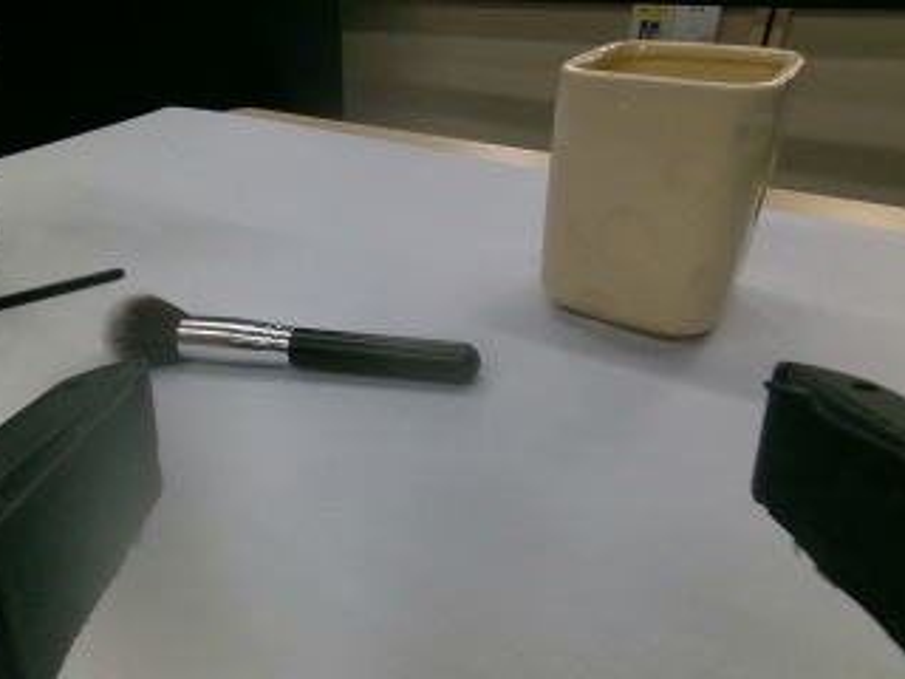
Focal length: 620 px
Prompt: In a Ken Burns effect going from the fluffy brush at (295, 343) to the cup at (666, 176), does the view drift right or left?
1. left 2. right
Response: 2

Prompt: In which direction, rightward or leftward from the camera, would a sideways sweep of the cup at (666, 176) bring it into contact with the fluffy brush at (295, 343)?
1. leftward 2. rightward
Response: 1

